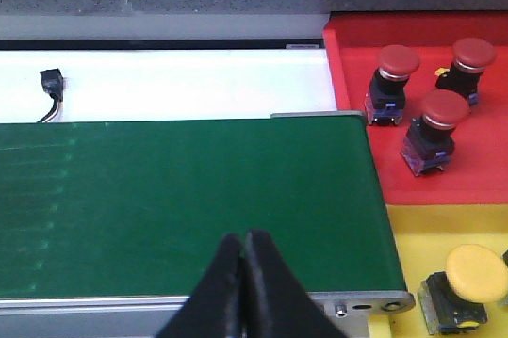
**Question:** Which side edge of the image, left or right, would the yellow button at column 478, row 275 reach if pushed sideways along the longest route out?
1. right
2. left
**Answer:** 2

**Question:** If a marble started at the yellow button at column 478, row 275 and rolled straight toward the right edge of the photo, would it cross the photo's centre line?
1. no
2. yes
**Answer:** 1

